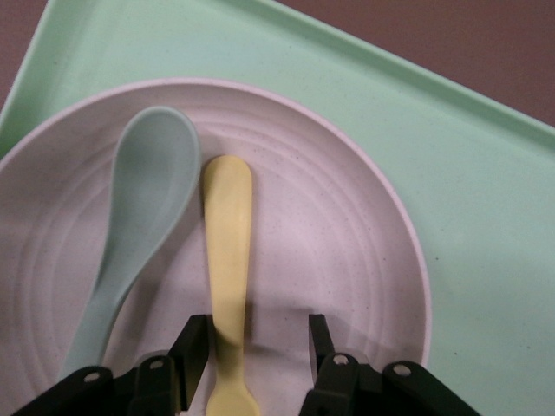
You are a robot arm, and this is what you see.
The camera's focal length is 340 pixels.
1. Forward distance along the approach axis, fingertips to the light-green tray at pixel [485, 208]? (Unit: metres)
0.007 m
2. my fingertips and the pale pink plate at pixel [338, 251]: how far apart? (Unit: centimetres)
5.6 cm
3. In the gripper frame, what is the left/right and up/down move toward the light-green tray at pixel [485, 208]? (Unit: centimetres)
11.2 cm to the right, 6.0 cm up
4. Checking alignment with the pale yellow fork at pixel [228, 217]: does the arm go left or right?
left
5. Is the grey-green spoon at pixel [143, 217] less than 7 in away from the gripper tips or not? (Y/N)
Y
